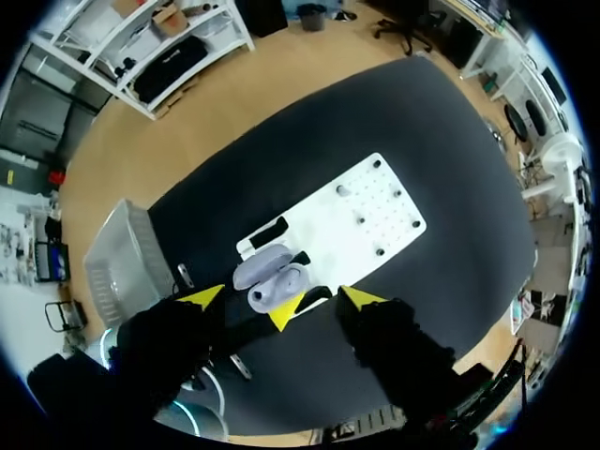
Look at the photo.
Query: What margin of depth does the point at <147, 91> have over the point at <283, 153>?
Result: 79.2 cm.
Query: What margin of depth does the point at <442, 316> have over the earbud case at pixel <267, 276>?
Result: 12.1 cm.
Query: What margin of depth does the point at <237, 89> have over the point at <163, 242>?
Result: 89.5 cm.
Query: Tell me how far into the scene the point at <286, 209> sits, measured from the camera.
Result: 33.4 cm.
Query: Can you tell if the point at <196, 224> is more than 80 cm away from the camera? True or false?
Result: False.
